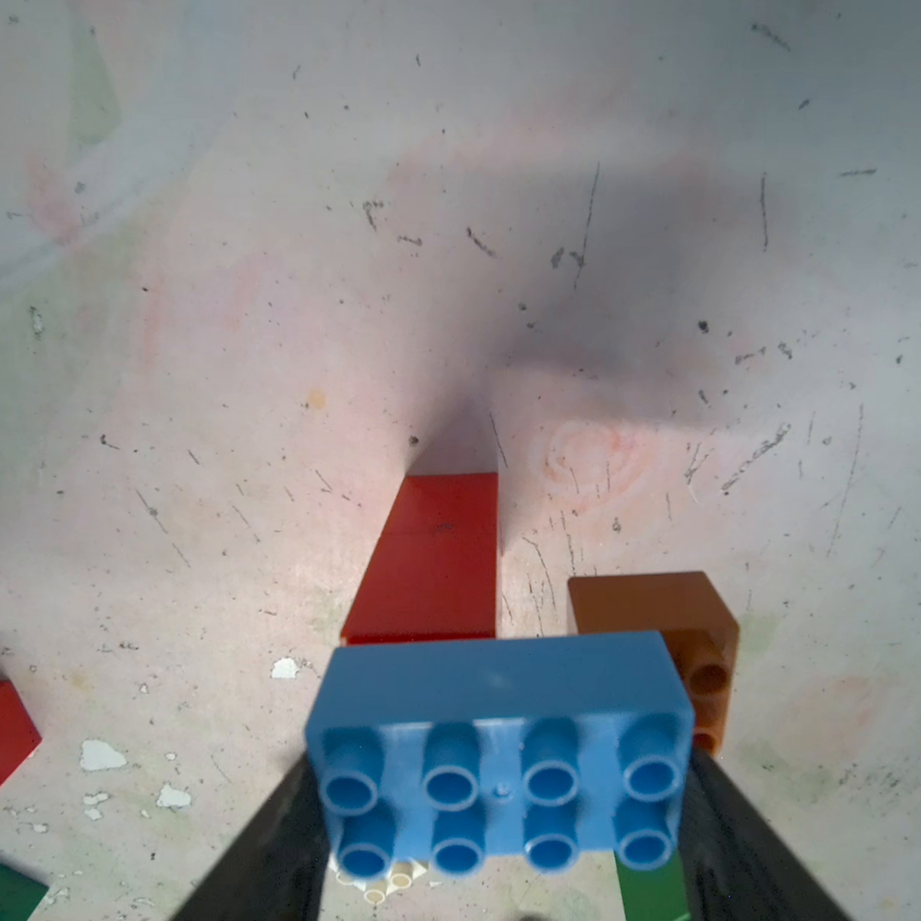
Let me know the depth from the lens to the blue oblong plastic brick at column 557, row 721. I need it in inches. 3.1 inches
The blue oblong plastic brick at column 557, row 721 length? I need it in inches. 2.3 inches
